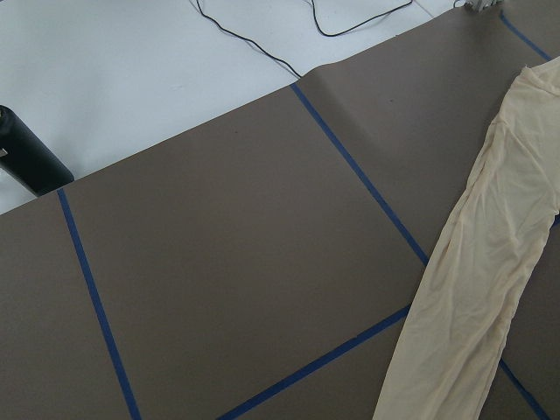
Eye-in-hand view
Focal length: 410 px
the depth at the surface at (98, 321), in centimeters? 51.7
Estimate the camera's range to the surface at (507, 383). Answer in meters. 0.462
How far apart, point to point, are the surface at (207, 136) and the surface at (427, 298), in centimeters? 39.6
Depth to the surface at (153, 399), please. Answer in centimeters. 47.3
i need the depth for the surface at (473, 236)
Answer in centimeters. 54.0
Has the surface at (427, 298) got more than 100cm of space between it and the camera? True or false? False
